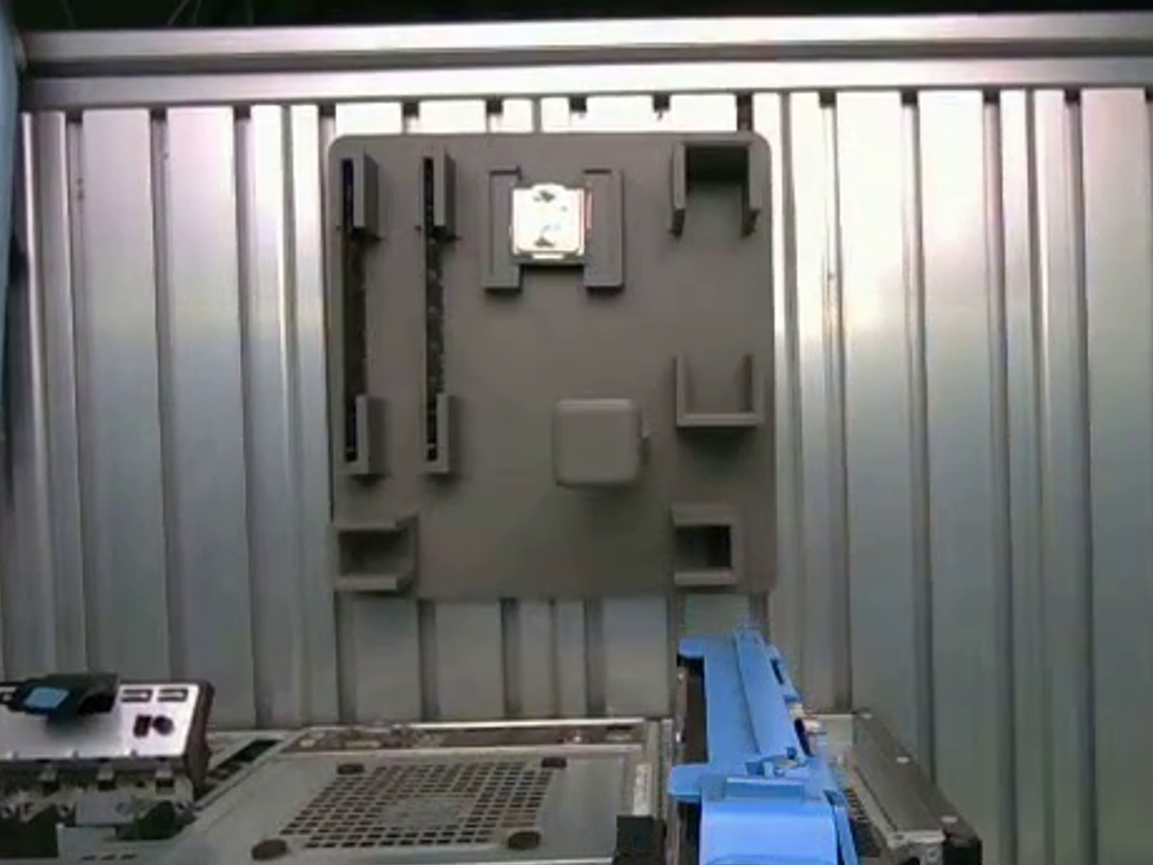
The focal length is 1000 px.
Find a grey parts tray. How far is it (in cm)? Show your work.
Location: (555, 322)
Opposite edges: (548, 136), (555, 595)
Size in pixels = √((555 − 548)² + (595 − 136)²) = 459 px
Real size ≈ 21.6 cm
Depth = focal length × real size ÷ size in pixels = 1000 × 21.6 ÷ 459 = 47.1 cm
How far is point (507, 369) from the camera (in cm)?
46.5
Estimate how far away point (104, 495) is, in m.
0.47
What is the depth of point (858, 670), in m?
0.48
